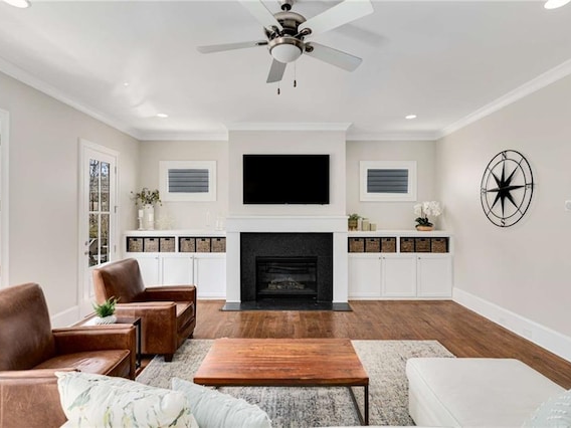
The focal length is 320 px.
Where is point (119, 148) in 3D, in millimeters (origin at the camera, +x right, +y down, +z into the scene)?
(-2578, -1022, 5058)

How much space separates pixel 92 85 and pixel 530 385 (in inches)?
176

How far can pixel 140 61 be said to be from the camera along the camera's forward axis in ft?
9.61

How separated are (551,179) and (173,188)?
5.30 m

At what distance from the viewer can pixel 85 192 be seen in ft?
13.9

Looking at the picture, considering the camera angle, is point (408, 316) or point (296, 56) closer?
point (296, 56)

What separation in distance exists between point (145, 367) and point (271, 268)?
97.9 inches

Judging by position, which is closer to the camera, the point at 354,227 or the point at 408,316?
the point at 408,316

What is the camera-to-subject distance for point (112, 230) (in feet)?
16.1

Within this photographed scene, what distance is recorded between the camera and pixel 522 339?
137 inches

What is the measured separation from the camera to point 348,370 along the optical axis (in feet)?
6.69

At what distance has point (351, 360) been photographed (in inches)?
85.8

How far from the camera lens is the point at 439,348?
10.8ft

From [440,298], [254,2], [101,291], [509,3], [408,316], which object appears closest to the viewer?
[254,2]

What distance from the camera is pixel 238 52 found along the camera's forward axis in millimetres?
2749

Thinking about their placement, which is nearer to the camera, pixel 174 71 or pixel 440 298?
pixel 174 71

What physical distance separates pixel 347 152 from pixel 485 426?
4.81 metres

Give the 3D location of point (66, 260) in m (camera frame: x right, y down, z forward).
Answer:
(-2.58, 0.55, 3.86)

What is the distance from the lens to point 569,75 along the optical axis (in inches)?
116

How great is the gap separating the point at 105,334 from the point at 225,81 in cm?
256

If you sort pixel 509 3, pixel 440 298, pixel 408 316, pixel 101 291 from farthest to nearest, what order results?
1. pixel 440 298
2. pixel 408 316
3. pixel 101 291
4. pixel 509 3

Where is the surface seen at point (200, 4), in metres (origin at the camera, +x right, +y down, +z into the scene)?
(-0.55, -1.36, 2.11)

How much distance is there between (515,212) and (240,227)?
3.57 meters
